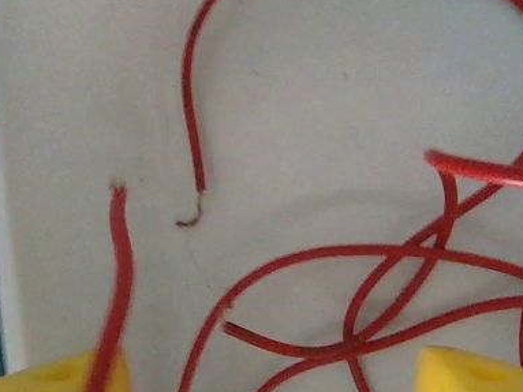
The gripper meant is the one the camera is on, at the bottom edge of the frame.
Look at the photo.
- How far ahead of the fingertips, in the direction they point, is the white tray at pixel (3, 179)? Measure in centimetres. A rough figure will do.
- Something like 4 cm.
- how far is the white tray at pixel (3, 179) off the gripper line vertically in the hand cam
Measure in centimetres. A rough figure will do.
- 2 cm up in the wrist view.
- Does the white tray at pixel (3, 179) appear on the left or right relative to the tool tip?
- For the white tray at pixel (3, 179), it's left.
